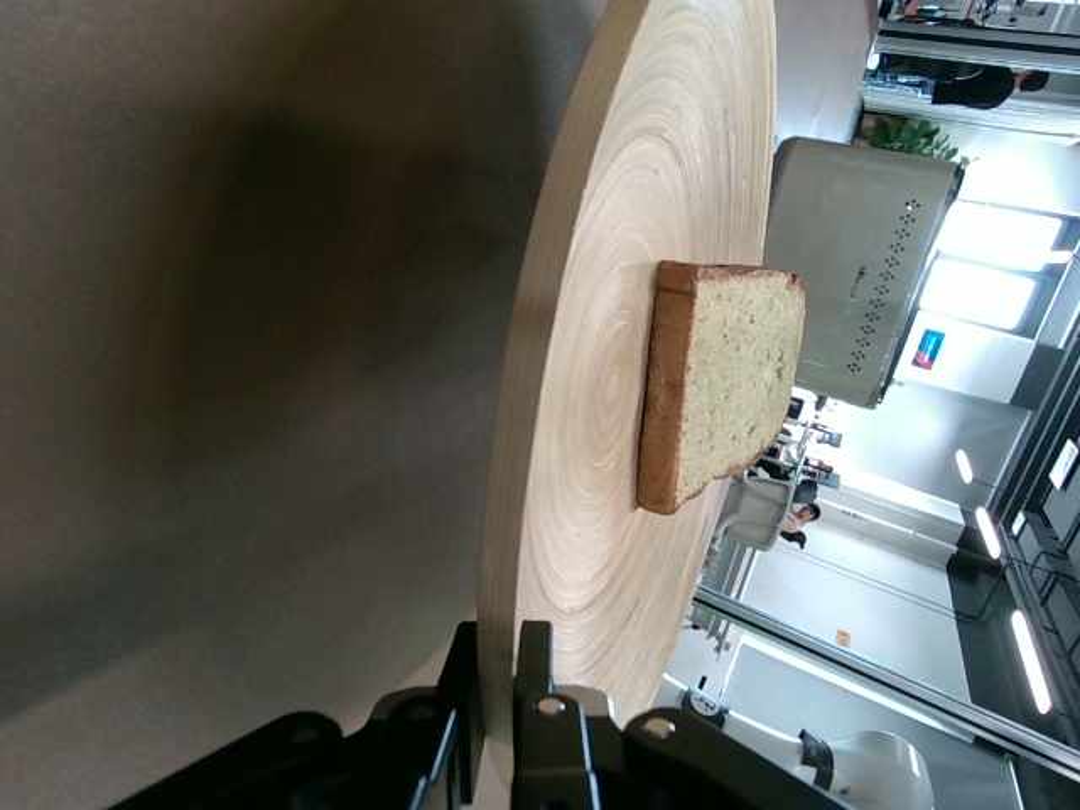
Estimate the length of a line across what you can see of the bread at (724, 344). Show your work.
Physical size: about 8.6 cm
Edge pixels: (711, 480), (733, 265)
Size in the image = sqrt((733 - 711)^2 + (480 - 265)^2) = 216 px
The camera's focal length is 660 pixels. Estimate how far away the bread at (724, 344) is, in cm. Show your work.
Depth = focal length * physical size / size in the image = 660 * 8.6 / 216 = 26.3 cm
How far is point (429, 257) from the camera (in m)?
0.22
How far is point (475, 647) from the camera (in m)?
0.15
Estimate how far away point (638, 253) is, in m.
0.20
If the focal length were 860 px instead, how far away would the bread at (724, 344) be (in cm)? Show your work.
Depth = focal length * physical size / size in the image = 860 * 8.6 / 216 = 34.2 cm
